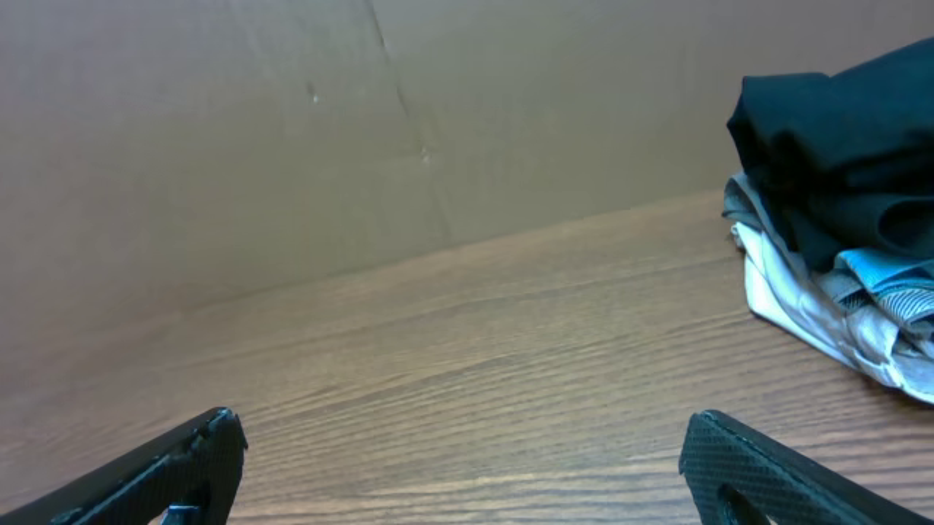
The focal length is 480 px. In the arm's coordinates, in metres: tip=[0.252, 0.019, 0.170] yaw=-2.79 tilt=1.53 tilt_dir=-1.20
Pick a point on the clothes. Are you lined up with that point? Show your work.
Clothes: at (838, 204)
Where the gripper would land if it went straight down: below the picture
Offset right in the picture ≈ 0.192 m
Offset up in the picture ≈ 0.177 m
Picture right, in the arm's axes = (cos(yaw), sin(yaw)) = (cos(-2.79), sin(-2.79)) = (-0.939, -0.344)
Picture up, in the arm's axes = (-sin(yaw), cos(yaw)) = (0.344, -0.939)
Move = offset right × picture right + offset up × picture up = 0.192 × (-0.939, -0.344) + 0.177 × (0.344, -0.939) = (-0.119, -0.232) m
New position = tip + move = (0.252, 0.019) + (-0.119, -0.232) = (0.133, -0.213) m
Distance to move = √((-0.119)² + (-0.232)²) = 0.261 m
Lined up (within 0.02 m)? 0.261 ≥ 0.02, so no
